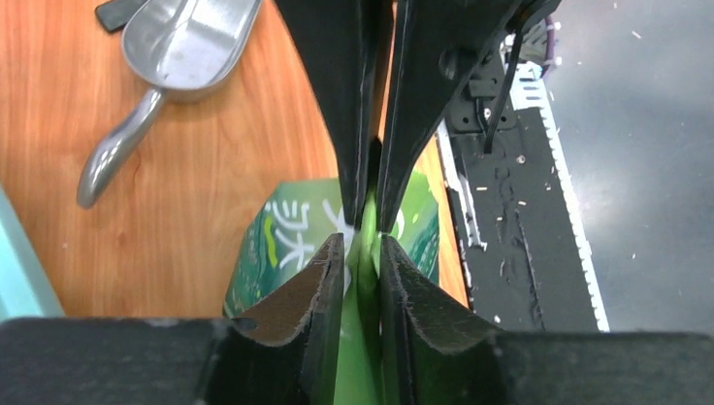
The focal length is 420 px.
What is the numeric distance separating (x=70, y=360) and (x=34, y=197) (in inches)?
13.31

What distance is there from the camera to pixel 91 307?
29.0cm

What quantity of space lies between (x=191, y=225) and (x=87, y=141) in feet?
0.330

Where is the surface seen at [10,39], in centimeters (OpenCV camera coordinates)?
(-26.6, -12.5, 32.0)

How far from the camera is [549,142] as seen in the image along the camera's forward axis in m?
0.407

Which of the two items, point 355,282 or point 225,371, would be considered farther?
point 355,282

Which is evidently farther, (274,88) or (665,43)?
(665,43)

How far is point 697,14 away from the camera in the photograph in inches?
20.00

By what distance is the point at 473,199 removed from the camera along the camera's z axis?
1.232 ft

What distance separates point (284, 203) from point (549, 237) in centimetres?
28.6

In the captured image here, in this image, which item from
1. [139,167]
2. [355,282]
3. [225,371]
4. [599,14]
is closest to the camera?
[225,371]

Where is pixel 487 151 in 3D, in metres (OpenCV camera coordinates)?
(0.117, -0.045, 0.372)

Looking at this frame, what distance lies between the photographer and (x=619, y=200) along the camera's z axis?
409 millimetres

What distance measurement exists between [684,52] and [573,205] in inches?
10.75

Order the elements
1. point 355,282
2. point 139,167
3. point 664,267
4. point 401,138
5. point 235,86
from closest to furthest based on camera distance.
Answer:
point 401,138 → point 355,282 → point 139,167 → point 235,86 → point 664,267

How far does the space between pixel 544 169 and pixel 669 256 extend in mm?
156

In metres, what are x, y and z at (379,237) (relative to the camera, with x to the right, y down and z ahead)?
(0.008, 0.012, 0.143)

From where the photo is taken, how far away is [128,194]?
1.026ft

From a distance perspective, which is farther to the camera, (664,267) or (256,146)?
(664,267)

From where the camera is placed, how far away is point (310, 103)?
1.196 ft

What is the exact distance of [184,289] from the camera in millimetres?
306

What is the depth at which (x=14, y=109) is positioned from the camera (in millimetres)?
309

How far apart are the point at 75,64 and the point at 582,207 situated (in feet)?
1.500
